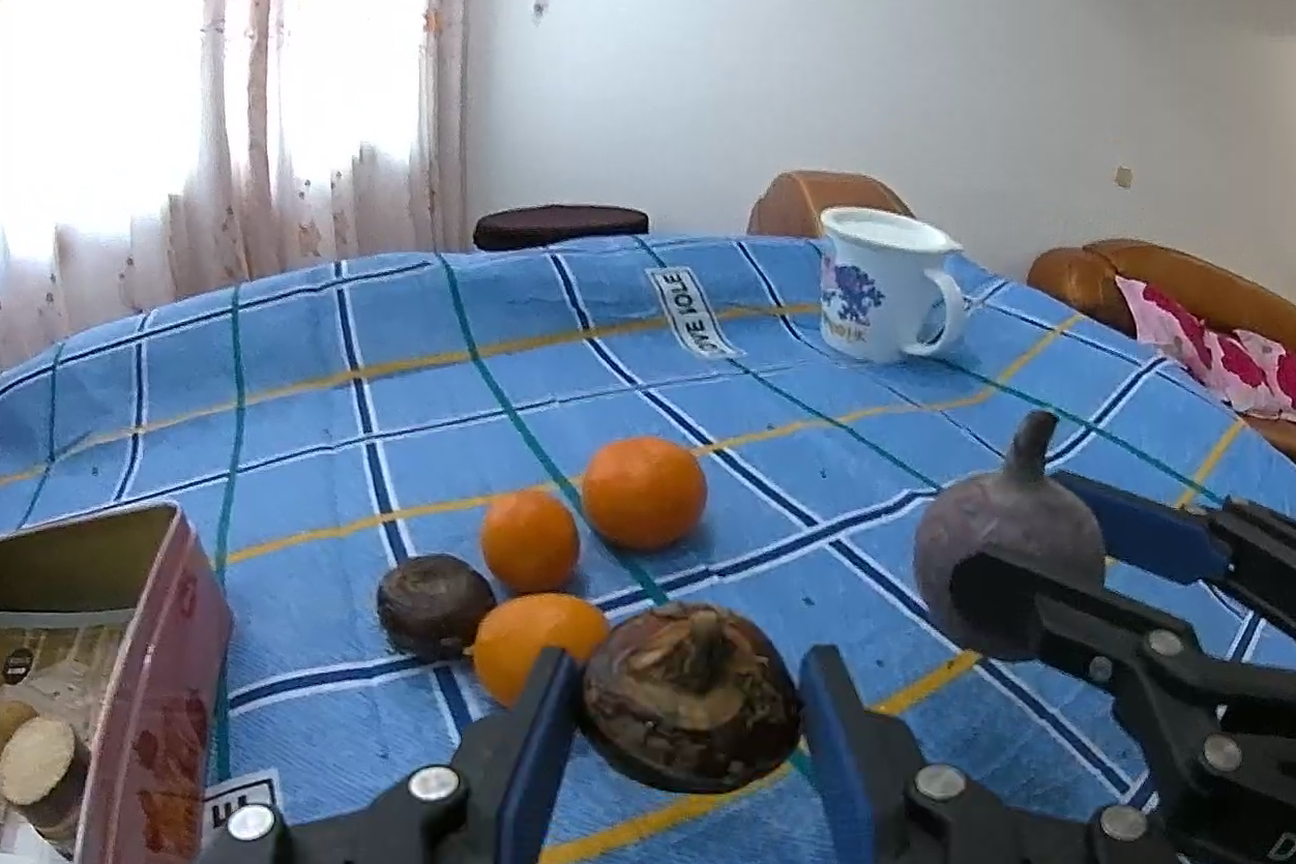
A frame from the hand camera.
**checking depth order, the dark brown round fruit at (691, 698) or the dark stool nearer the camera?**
The dark brown round fruit

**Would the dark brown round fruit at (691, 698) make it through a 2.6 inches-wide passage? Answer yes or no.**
Yes

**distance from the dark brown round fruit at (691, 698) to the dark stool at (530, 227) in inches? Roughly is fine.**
82 inches

